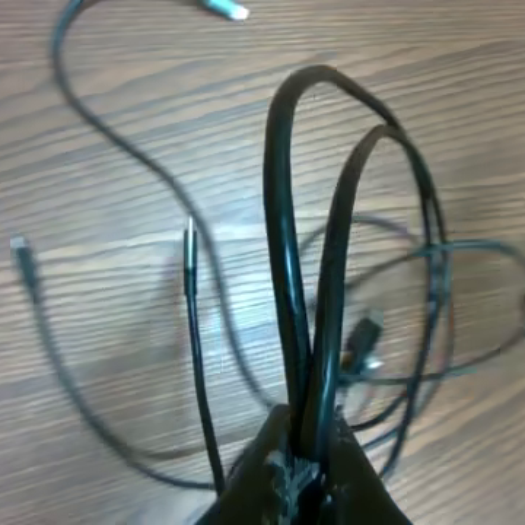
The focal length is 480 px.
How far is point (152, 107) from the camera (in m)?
0.322
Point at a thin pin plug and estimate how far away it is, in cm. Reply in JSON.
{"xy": [24, 255], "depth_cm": 28.7}
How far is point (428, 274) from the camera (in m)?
0.363
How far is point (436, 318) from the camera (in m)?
0.360
